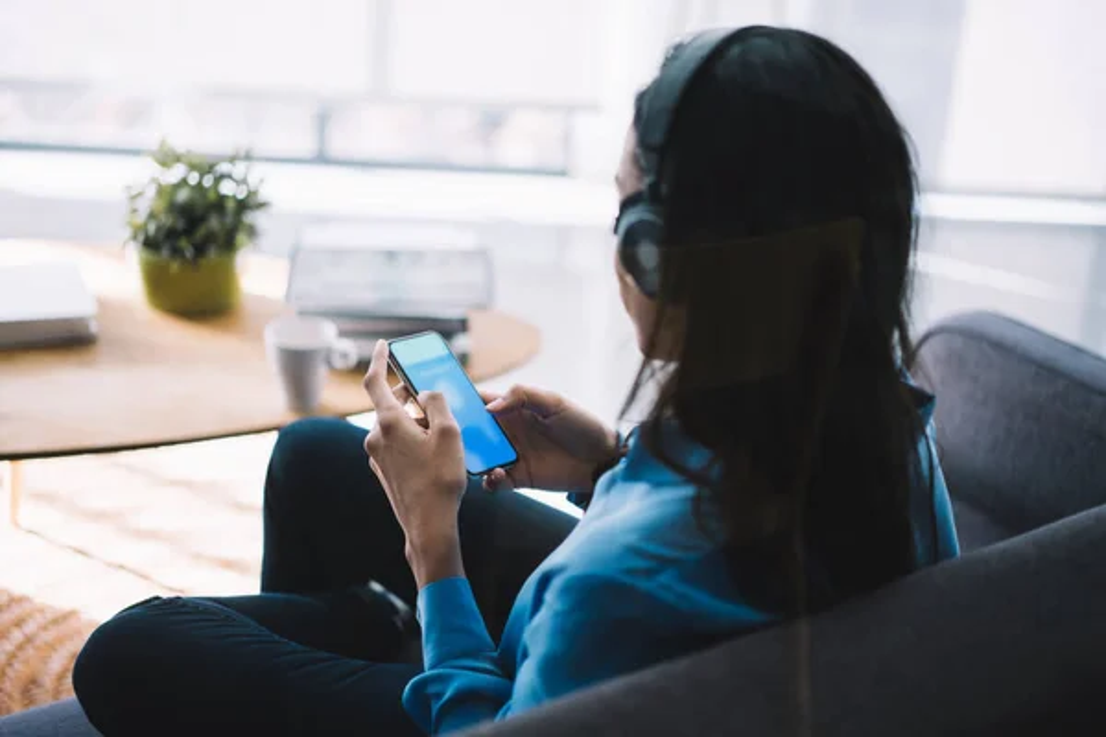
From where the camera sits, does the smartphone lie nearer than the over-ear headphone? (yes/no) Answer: No.
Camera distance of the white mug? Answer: 1.77 meters.
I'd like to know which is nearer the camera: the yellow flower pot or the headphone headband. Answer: The headphone headband.
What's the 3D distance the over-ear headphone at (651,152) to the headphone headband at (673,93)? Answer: 0.05 meters.
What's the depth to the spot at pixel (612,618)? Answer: 1.18 meters.
